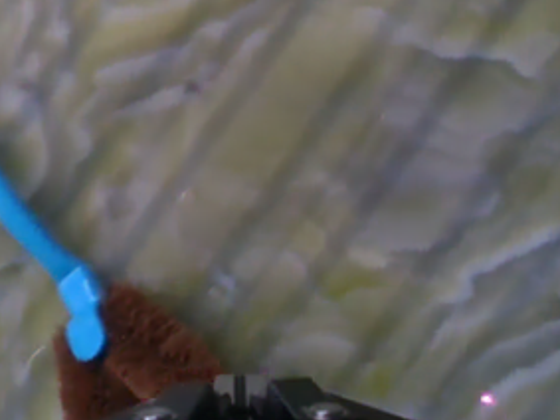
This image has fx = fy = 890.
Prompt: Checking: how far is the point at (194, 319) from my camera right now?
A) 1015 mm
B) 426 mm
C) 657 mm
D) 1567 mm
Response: B

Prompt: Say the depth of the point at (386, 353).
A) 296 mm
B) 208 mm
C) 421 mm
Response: C

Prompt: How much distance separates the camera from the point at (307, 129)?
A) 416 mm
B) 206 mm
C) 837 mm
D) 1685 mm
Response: A

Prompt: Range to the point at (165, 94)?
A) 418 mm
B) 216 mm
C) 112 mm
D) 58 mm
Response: A

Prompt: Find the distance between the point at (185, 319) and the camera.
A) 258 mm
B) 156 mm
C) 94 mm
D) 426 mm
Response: D

